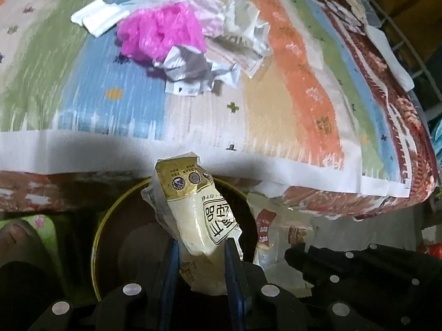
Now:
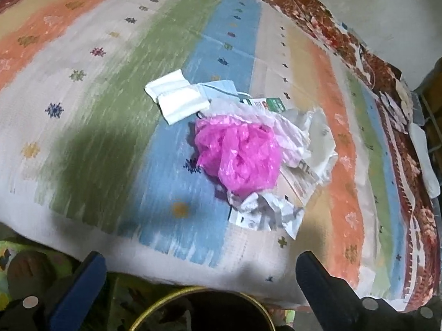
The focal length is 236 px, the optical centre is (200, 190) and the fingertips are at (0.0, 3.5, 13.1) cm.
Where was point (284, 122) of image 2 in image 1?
out of view
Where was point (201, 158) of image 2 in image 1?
[125, 46]
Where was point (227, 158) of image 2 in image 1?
[145, 34]
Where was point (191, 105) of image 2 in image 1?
[113, 17]
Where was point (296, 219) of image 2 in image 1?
[233, 72]
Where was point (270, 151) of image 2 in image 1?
[185, 18]
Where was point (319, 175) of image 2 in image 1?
[251, 38]
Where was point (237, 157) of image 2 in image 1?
[158, 34]
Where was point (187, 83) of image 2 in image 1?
[107, 5]
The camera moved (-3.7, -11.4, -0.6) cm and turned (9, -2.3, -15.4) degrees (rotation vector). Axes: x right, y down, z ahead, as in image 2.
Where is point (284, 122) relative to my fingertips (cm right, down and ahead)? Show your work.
Match in image 1: out of view, so can't triangulate
Depth ≈ 25.8 cm
Right of the camera ≈ 9.9 cm
Down from the camera ≈ -8.0 cm
From the fingertips = (right, down, depth) - fingertips = (9.9, -8.0, 25.8) - (0.0, 3.5, 13.1) = (9.9, -11.5, 12.7) cm
If I closed now, would that point be between the fingertips? no
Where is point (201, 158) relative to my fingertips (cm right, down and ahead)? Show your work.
Match in image 1: (125, 46)
Lens distortion: too large to triangulate
Depth ≈ 26.6 cm
Right of the camera = (x - centre x) * depth / focal length = (201 - 200) * 26.6 / 236 = 0.1 cm
Down from the camera = (y - centre y) * depth / focal length = (158 - 190) * 26.6 / 236 = -3.6 cm
From the fingertips = (right, down, depth) - fingertips = (0.1, -3.6, 26.6) - (0.0, 3.5, 13.1) = (0.1, -7.1, 13.5) cm
If I closed now, would that point be between the fingertips? no
